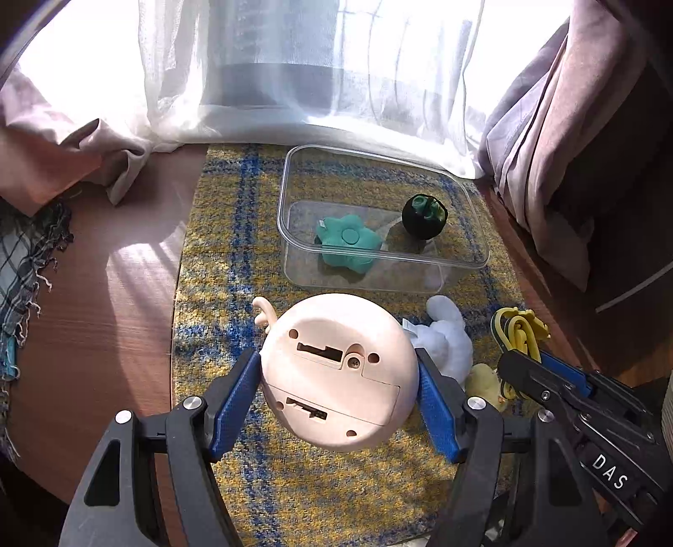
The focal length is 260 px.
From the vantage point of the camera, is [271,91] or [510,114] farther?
[271,91]

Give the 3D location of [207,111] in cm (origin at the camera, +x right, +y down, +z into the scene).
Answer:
(-22.9, -31.2, 34.6)

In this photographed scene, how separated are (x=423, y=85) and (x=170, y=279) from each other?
1.622 feet

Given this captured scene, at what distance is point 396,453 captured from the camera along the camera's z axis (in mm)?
241

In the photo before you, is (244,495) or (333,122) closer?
(244,495)

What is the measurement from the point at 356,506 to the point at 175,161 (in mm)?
541

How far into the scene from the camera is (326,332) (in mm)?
104

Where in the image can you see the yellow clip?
(519,328)

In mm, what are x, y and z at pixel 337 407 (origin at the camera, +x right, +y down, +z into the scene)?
(1, 51, 99)

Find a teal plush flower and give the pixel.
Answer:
(349, 242)

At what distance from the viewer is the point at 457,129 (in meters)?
0.356

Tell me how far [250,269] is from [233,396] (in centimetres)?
22.4

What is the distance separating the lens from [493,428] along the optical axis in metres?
0.060

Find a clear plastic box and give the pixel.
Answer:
(294, 185)

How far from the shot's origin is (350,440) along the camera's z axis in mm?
96

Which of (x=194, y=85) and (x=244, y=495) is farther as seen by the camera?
(x=194, y=85)

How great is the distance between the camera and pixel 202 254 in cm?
28.3

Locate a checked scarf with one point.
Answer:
[21,269]

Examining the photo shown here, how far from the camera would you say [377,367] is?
0.326 ft

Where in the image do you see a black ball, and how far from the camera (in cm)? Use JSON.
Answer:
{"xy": [422, 216], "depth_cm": 30.9}

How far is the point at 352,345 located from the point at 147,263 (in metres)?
0.292

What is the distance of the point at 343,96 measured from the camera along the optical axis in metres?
0.369

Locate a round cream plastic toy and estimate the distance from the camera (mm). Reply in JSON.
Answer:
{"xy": [336, 370], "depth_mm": 102}
